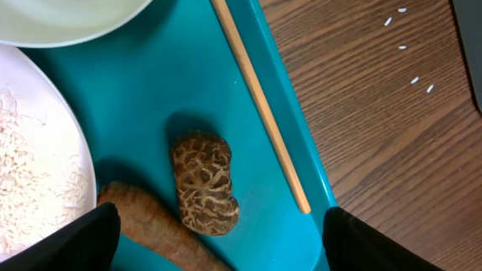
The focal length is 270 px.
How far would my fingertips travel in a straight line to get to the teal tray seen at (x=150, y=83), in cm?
approximately 9.4 centimeters
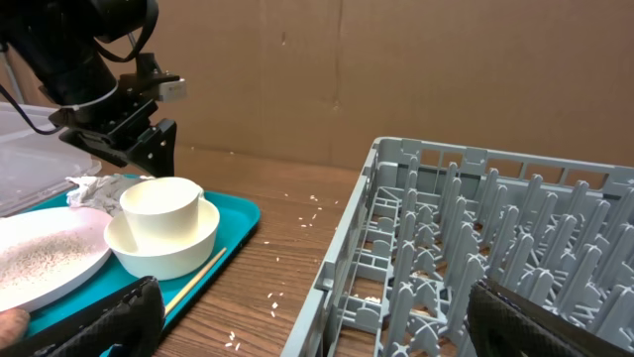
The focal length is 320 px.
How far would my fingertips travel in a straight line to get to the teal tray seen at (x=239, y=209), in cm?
approximately 39.7 centimeters
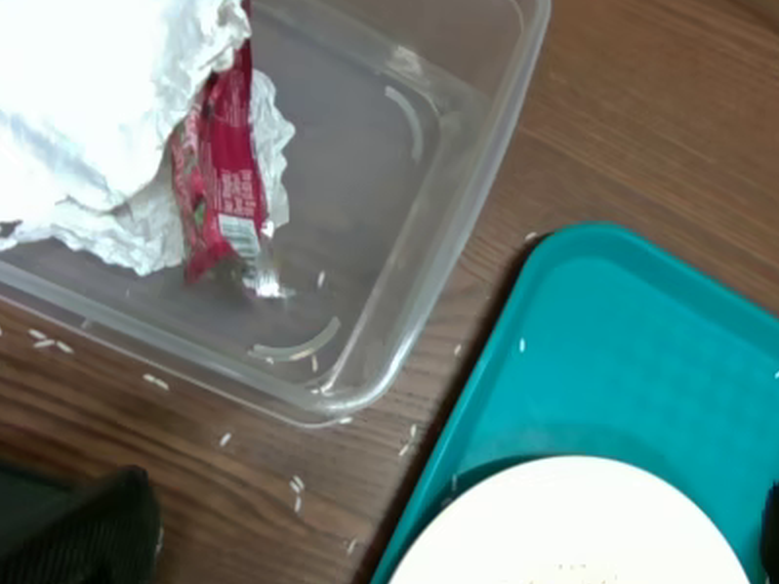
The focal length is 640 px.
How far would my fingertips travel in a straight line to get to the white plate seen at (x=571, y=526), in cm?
approximately 21.5 centimeters
